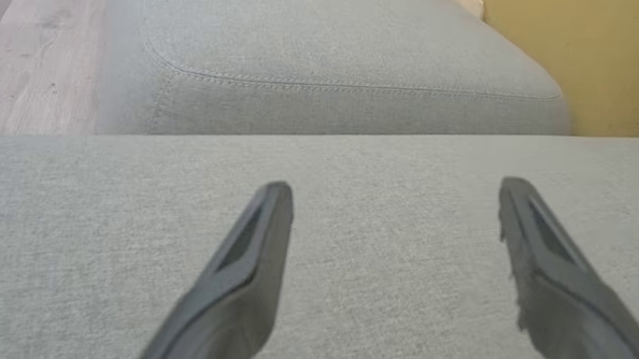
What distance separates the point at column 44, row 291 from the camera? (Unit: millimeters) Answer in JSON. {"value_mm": 210}
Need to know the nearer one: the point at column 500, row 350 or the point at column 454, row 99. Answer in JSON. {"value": "point at column 500, row 350"}
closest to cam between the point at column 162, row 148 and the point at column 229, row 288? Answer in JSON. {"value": "point at column 229, row 288"}
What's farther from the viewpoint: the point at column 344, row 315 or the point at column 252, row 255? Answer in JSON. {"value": "point at column 344, row 315"}
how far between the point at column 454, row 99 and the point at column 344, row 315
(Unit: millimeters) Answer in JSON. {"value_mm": 426}
